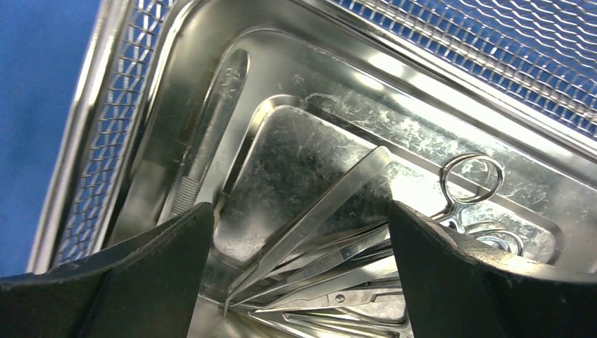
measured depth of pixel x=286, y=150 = 14.6 cm
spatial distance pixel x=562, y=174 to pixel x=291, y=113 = 13.9 cm
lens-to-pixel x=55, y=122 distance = 14.8 cm
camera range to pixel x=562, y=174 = 15.1 cm
